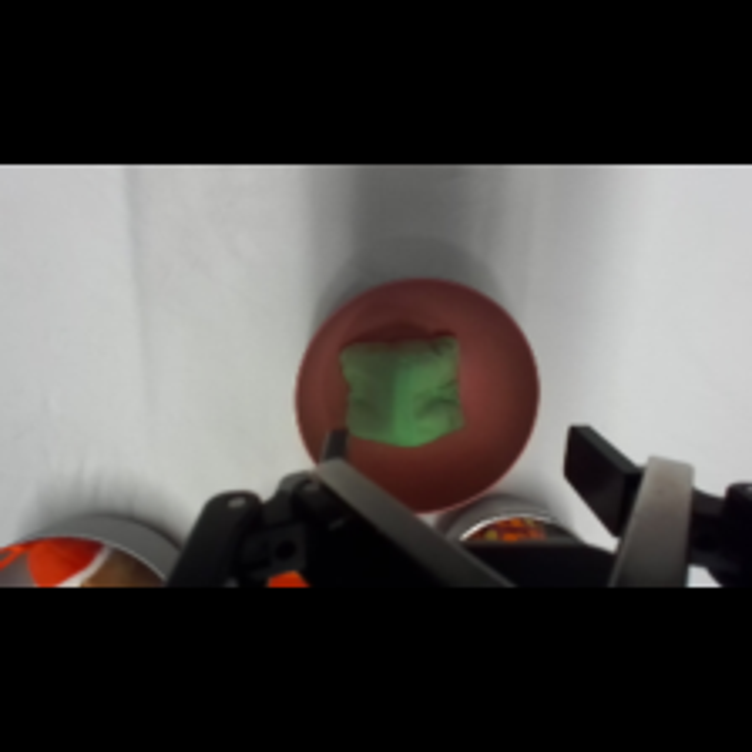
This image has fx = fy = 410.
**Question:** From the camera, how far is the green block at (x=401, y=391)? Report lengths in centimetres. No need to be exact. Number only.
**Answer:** 32

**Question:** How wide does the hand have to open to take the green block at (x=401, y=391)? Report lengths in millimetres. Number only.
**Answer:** 93

